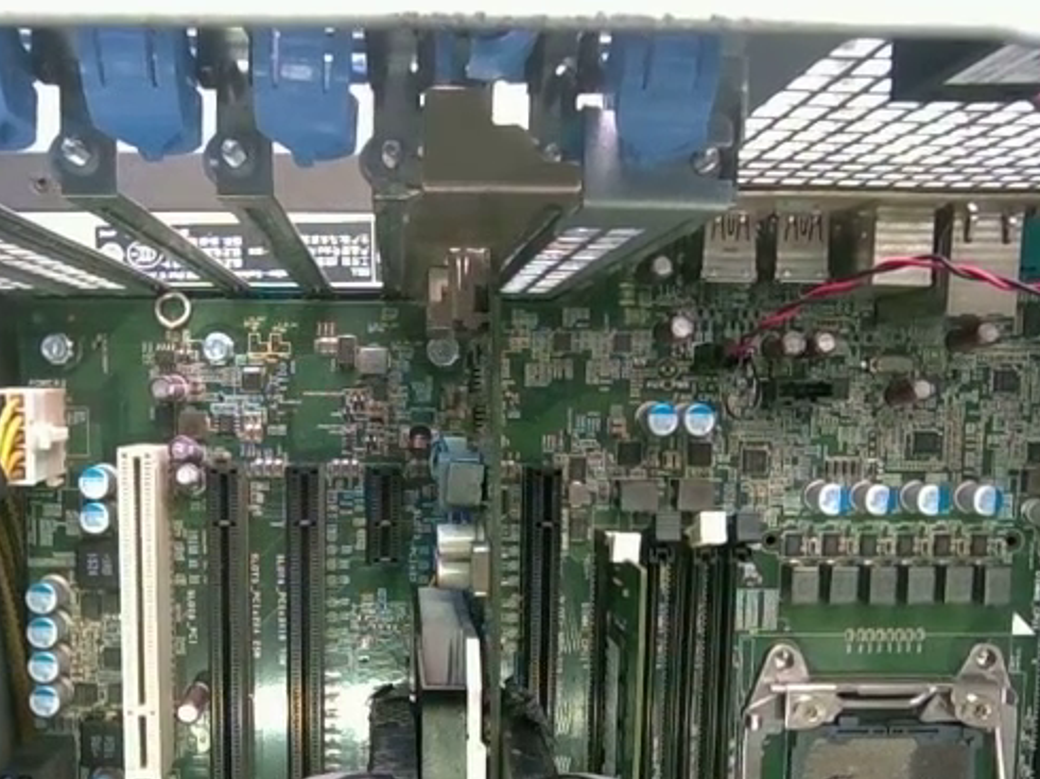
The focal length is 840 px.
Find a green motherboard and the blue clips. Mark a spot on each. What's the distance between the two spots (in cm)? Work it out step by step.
Green motherboard: at (729, 431), depth ≈ 22.0 cm
Blue clips: at (306, 83), depth ≈ 9.4 cm
Difference in the image plane ≈ 10.2 cm
Depth difference = 22.0 - 9.4 = 12.6 cm
Distance = √(difference in the image plane² + depth difference²) = √(10.2² + 12.6²) = 16.2 cm
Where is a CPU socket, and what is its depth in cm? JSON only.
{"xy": [879, 760], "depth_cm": 22.6}
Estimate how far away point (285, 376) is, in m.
0.217
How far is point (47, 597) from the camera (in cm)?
21.3
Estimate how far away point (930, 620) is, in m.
0.224
